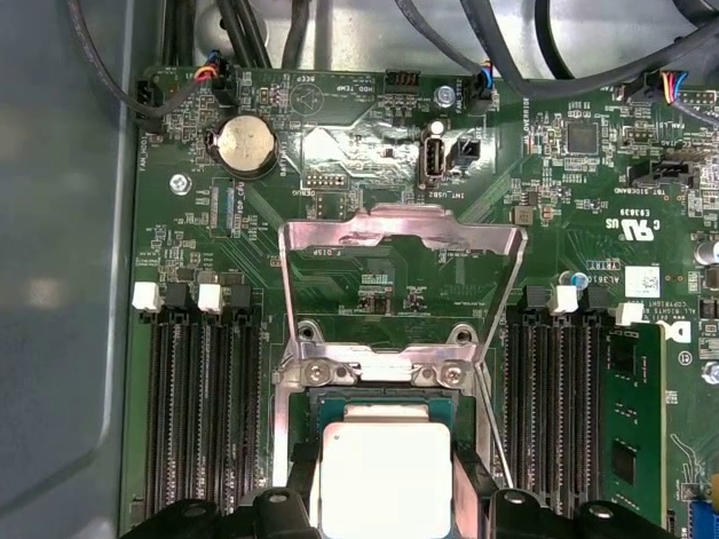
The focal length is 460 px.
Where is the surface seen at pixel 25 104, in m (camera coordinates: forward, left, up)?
(0.111, 0.082, 0.041)

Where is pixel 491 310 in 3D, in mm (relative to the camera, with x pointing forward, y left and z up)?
(162, -47, -15)

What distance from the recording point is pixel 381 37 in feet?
0.594

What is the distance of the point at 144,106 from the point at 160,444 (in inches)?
4.44

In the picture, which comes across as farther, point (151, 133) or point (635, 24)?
point (635, 24)

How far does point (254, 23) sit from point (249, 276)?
10.0cm

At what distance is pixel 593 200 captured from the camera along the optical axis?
0.166m

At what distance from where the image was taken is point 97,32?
0.461 ft

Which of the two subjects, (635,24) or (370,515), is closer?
(370,515)

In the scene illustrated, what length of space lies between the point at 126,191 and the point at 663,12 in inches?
8.77

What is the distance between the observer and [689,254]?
16.6 cm

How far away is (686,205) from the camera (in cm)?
16.7

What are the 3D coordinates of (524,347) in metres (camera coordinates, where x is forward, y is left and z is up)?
(0.159, -0.058, -0.027)

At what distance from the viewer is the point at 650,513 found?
0.431 ft

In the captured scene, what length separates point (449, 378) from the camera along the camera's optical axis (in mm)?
155

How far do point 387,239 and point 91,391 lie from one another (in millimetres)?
109

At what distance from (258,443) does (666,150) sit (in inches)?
7.20

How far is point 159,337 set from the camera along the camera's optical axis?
0.155 metres

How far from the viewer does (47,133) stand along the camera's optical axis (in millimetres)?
119

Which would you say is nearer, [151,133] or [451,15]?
[151,133]

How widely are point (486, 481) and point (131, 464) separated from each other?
0.117 metres
